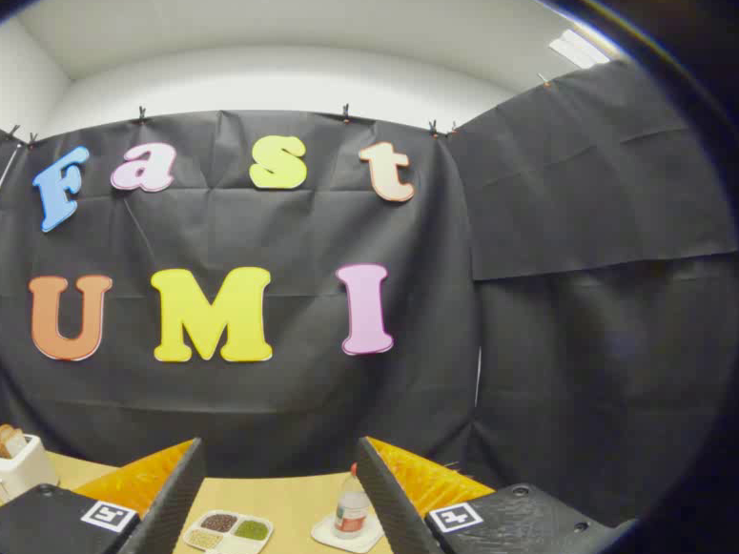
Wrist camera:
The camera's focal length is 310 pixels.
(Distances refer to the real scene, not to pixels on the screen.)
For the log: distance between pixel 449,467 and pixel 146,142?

Best guess: 176.4 centimetres.

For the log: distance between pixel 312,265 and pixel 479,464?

Best guess: 99.3 centimetres.

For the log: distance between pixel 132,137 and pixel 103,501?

Best guess: 125.8 centimetres.

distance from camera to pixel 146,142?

78.6 centimetres.

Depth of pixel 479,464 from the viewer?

Depth: 85.4 centimetres.

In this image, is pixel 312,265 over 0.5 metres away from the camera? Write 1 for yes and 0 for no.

1

